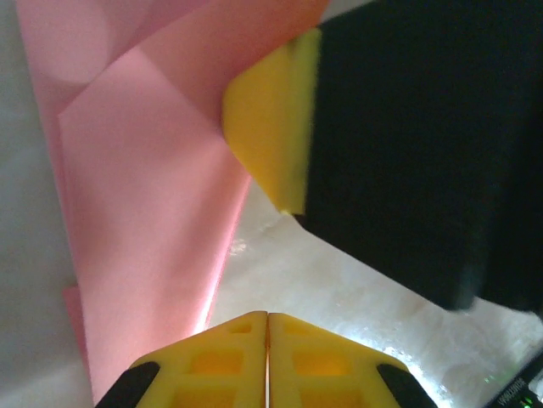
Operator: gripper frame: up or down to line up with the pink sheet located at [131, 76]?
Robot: Move the gripper up.
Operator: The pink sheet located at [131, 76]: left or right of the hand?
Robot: For the pink sheet located at [131, 76], it's left.
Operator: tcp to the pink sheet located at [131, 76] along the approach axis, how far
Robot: Something like 1.3 centimetres.
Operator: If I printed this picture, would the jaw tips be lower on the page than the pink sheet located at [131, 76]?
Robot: Yes.
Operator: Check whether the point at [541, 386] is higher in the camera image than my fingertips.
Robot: No.
